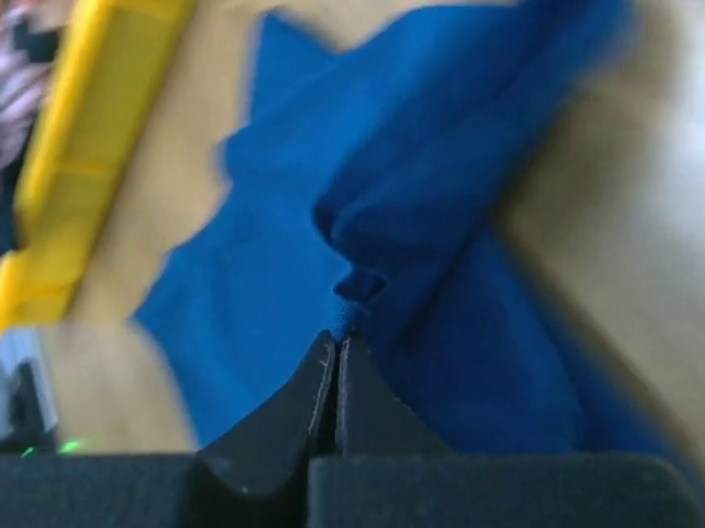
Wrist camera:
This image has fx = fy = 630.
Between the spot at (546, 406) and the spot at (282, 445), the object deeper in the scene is the spot at (546, 406).
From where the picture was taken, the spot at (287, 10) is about 31.1 centimetres away.
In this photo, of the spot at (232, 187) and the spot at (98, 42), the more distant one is the spot at (98, 42).
